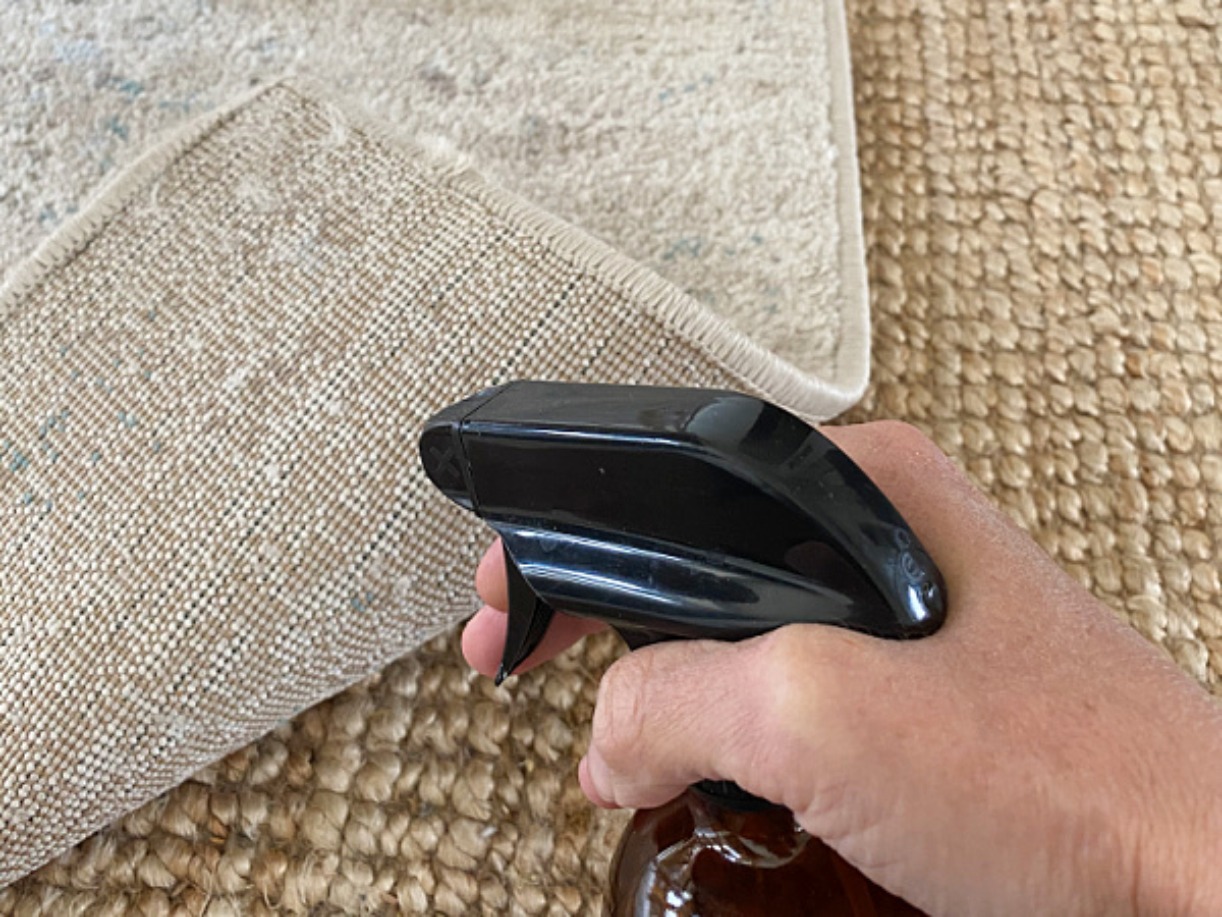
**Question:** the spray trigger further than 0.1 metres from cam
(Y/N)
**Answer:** Y

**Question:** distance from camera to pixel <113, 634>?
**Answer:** 0.385 metres from the camera.

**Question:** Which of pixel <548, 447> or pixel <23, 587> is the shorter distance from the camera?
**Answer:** Pixel <548, 447>.

